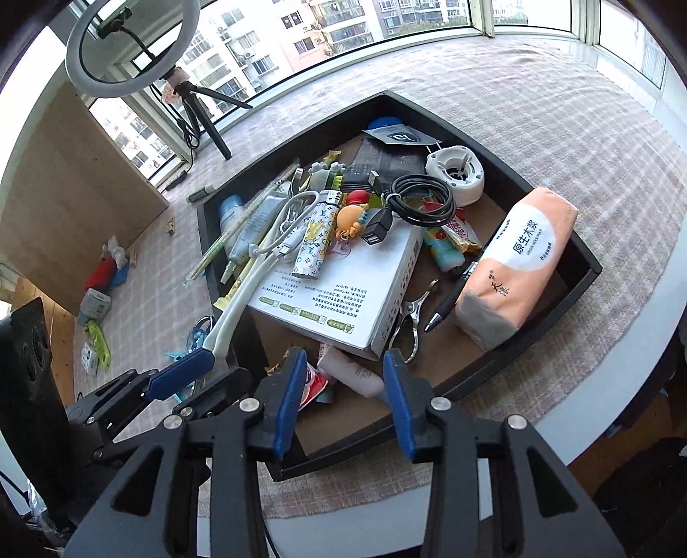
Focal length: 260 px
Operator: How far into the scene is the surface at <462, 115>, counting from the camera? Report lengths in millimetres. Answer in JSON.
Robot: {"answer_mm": 302}
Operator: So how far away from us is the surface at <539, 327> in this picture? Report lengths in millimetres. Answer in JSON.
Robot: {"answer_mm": 146}
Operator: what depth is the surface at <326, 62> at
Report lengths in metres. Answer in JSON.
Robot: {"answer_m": 0.459}
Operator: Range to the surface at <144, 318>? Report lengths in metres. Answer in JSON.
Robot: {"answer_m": 0.347}
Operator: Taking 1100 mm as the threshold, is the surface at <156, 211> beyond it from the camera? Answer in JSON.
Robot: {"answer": false}
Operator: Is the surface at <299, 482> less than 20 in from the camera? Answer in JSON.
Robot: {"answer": true}
